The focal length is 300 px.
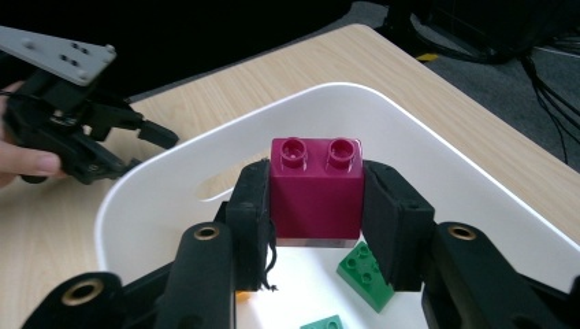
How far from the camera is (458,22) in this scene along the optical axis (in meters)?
1.44

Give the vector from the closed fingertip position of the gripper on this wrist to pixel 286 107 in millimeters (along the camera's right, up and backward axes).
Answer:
(-11, 43, -80)

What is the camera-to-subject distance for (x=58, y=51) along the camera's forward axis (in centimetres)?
22.6

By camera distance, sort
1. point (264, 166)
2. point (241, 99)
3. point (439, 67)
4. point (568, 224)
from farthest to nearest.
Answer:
1. point (439, 67)
2. point (241, 99)
3. point (568, 224)
4. point (264, 166)

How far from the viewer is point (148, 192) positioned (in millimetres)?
171

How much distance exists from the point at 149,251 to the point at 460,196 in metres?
0.19

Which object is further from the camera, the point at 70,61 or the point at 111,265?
the point at 70,61

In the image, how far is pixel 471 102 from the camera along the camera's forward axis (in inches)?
15.63

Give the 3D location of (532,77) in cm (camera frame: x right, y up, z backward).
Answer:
(109.6, 38.9, -132.7)

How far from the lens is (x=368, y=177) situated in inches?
3.64

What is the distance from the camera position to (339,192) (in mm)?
97

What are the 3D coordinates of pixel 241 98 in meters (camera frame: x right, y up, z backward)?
(-0.067, 0.092, -0.413)

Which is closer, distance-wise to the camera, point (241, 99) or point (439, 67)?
point (241, 99)

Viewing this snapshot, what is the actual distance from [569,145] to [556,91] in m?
0.34

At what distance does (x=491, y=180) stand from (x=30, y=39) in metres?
0.31

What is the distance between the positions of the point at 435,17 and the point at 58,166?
5.772 feet

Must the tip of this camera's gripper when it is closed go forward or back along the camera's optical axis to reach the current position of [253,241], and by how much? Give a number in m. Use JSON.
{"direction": "back", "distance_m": 0.039}

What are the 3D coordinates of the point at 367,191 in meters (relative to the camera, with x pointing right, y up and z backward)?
(0.025, -0.009, -0.094)

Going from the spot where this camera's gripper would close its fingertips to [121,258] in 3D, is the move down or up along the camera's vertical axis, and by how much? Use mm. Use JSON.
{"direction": "down", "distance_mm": 40}

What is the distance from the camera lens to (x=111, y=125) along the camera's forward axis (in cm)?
30.6

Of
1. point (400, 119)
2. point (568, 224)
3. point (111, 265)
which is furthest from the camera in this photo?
point (568, 224)

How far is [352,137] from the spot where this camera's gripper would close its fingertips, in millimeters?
123

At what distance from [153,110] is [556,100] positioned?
1618 millimetres

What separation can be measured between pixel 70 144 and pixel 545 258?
0.33 m

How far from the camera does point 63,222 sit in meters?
0.31

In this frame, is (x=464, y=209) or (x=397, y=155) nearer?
(x=464, y=209)

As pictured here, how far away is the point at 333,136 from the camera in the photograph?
23.3cm
